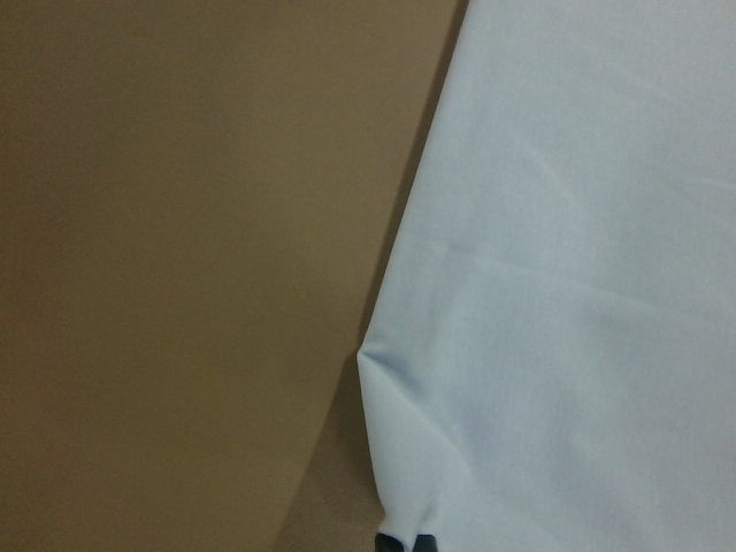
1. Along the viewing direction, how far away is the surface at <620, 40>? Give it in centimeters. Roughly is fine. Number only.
21
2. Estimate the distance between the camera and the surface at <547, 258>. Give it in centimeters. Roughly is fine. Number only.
21
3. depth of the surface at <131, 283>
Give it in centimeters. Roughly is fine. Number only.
19
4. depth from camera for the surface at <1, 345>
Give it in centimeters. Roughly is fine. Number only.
18
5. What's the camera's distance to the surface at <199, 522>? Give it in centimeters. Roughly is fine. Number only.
19
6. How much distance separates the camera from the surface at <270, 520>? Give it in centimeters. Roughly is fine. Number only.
19
